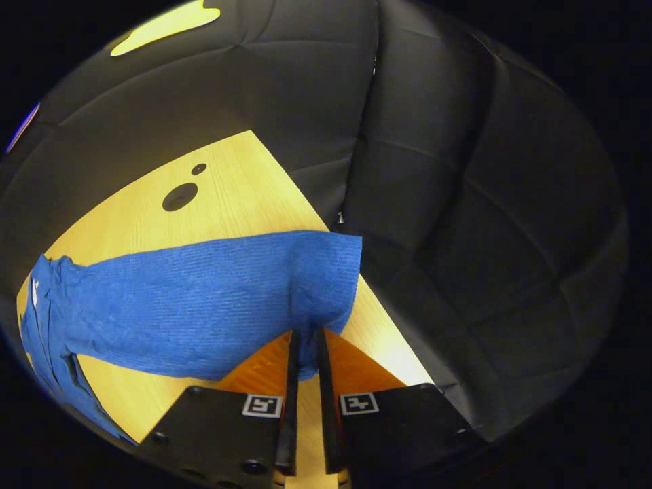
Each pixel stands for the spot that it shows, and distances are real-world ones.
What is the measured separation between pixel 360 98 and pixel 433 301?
2.164ft

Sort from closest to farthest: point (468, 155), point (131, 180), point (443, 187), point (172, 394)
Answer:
point (172, 394) < point (131, 180) < point (468, 155) < point (443, 187)

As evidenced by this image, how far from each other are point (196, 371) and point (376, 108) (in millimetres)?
589

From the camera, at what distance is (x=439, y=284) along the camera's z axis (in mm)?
595

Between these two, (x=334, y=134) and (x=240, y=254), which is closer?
(x=240, y=254)

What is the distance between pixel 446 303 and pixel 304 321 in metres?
0.60

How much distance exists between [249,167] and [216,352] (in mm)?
261

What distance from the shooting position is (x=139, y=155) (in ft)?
0.83

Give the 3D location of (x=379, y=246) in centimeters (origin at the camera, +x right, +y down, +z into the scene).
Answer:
(18.1, 0.8, 71.0)

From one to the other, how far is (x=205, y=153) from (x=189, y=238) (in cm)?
22.2

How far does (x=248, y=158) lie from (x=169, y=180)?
142 mm

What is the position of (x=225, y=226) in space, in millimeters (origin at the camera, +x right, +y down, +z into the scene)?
(-104, -22, 208)

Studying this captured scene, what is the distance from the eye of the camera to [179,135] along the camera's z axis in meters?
0.28

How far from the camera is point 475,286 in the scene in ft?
1.54

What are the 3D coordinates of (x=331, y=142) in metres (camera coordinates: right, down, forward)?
(0.018, -0.285, 0.483)

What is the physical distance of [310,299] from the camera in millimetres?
154

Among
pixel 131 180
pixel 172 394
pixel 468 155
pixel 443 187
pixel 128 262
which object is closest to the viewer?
pixel 172 394

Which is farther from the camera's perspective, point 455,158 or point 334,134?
point 334,134

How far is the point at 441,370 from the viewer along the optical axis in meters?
0.48

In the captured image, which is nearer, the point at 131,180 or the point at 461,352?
the point at 131,180

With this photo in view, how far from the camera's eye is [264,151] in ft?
0.98

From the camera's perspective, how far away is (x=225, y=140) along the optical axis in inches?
13.24

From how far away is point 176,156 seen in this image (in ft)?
1.03
